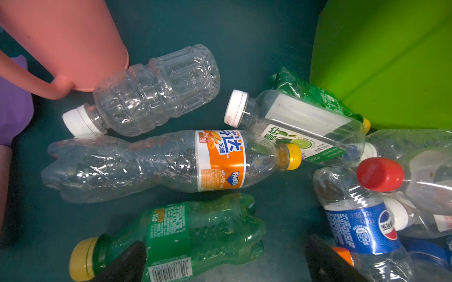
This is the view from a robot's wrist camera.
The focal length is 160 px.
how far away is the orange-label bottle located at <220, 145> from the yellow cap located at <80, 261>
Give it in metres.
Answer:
Just about 0.140 m.
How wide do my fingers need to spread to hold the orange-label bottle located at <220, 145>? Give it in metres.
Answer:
Something like 0.046 m.
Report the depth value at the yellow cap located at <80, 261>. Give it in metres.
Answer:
About 0.122 m from the camera.
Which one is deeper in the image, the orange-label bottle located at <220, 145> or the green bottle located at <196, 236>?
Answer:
the orange-label bottle
